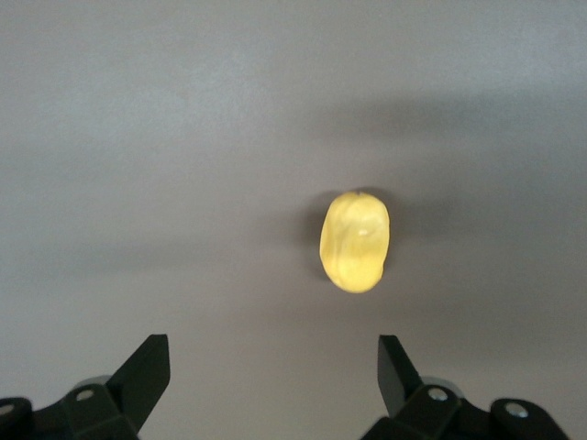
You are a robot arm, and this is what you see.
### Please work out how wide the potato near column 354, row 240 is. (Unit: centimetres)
6 centimetres

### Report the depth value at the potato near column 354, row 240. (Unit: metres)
0.29 metres

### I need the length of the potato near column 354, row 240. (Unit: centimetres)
9 centimetres

